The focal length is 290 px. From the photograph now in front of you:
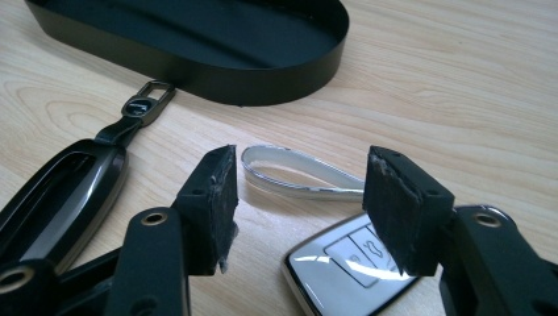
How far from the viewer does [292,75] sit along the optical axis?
0.617 feet

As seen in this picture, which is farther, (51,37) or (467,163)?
(51,37)

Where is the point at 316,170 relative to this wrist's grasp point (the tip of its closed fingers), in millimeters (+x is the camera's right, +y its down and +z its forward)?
(14, 1, 57)

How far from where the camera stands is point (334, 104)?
0.207 m

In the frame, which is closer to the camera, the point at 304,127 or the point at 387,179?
the point at 387,179

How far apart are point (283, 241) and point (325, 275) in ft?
0.101

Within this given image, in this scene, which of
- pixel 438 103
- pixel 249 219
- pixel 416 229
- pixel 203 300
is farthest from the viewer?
pixel 438 103

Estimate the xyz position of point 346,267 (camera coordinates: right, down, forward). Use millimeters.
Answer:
(28, 46, 119)

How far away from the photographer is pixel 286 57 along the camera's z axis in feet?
0.784

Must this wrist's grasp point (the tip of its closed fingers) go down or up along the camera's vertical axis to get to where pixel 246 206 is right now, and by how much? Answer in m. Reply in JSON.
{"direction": "down", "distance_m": 0.019}

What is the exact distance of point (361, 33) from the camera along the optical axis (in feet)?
0.903

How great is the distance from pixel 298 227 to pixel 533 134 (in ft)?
0.601

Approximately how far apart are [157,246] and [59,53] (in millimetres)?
253

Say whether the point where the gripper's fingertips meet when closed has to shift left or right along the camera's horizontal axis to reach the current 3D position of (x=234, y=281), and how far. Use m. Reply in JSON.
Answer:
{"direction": "left", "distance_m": 0.028}

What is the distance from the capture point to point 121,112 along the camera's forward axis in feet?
0.588

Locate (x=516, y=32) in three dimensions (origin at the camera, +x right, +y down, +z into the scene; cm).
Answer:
(24.6, -13.0, 29.4)

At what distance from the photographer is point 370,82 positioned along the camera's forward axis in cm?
22.7

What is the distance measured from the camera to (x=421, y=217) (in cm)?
7.1

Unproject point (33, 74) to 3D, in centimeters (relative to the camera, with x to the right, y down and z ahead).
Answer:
(-18.3, -6.2, 21.2)

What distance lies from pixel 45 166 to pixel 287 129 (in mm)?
133

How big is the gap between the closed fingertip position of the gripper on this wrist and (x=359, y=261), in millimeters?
46

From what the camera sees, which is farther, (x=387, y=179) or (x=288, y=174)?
(x=288, y=174)

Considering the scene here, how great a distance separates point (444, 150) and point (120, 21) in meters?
0.291

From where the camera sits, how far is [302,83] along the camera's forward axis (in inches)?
7.79

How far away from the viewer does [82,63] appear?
22.3 cm

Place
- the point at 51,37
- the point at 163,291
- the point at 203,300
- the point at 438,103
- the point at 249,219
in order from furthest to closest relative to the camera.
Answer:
the point at 51,37
the point at 438,103
the point at 249,219
the point at 203,300
the point at 163,291

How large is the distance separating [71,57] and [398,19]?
308 millimetres
